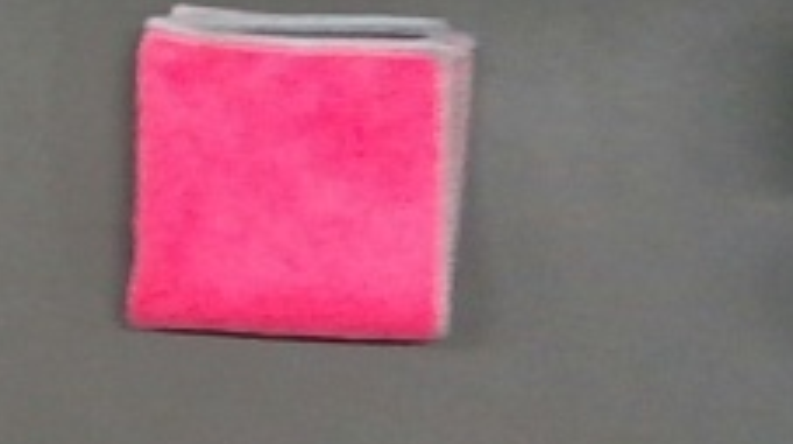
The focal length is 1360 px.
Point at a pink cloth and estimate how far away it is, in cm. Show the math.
Position in the image: (295, 138)
Edge pixels: (136, 169), (457, 184)
Span in the image = √((457 - 136)² + (184 - 169)²) = 321 px
True span ≈ 12.0 cm
Distance = focal length × true span / span in the image = 1360 × 12.0 / 321 = 50.8 cm
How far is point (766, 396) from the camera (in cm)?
52.3
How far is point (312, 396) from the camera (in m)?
0.529
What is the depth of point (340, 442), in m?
0.531
